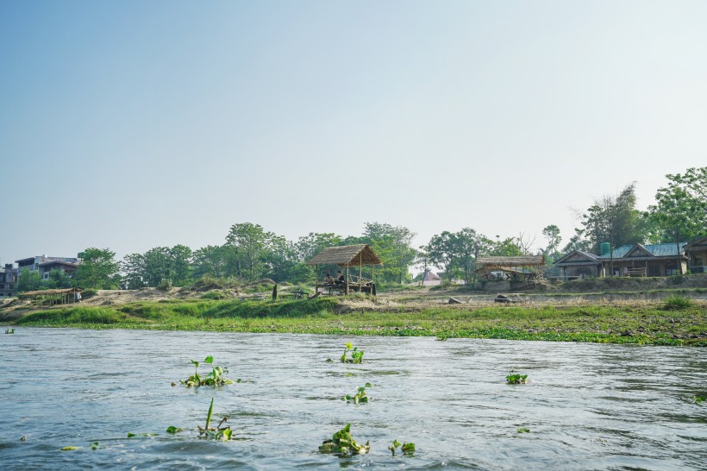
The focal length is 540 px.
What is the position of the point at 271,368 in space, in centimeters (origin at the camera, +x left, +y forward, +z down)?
(196, 1294, 317)

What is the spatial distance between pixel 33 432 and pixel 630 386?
9.50 meters

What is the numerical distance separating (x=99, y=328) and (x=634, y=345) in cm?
2822

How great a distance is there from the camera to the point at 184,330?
2878 cm

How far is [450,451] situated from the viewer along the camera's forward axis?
5.93 metres

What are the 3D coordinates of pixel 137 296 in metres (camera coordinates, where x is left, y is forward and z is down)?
(22.98, 57.94, 6.47)

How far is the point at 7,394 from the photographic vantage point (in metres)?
9.54

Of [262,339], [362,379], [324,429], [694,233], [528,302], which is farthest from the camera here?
[694,233]

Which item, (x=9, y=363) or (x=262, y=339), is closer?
(x=9, y=363)

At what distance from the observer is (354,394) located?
364 inches

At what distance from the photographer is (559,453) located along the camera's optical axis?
580 centimetres

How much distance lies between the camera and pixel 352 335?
22984 mm

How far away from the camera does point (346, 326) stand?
87.8 feet

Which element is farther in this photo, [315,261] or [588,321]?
[315,261]

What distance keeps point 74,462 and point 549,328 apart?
62.4ft

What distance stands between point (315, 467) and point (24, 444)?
11.3 ft

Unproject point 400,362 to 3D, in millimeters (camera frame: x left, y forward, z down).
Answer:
(-1168, 13531, 3160)

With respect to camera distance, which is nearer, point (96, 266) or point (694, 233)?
point (694, 233)

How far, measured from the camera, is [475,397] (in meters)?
9.05

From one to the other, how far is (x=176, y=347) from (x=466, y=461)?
50.7ft

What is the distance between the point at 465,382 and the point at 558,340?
30.3 feet

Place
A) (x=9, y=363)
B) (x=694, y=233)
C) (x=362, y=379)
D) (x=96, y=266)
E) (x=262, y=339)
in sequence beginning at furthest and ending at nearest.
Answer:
(x=96, y=266) → (x=694, y=233) → (x=262, y=339) → (x=9, y=363) → (x=362, y=379)

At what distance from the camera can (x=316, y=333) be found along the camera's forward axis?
23938mm
